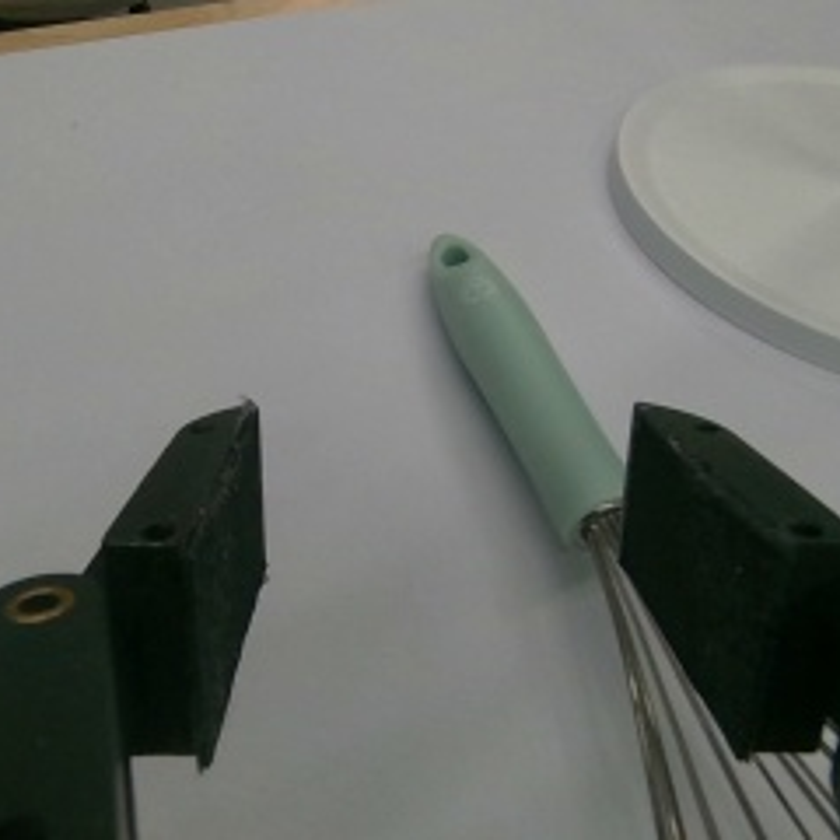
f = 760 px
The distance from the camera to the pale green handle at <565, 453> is 0.19 m.
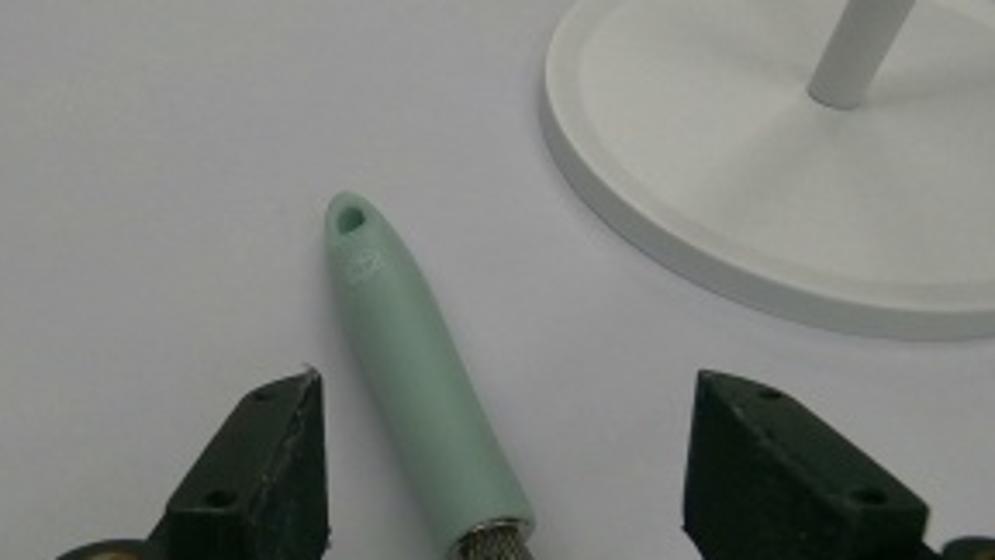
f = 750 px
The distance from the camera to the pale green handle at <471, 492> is 0.16 m.
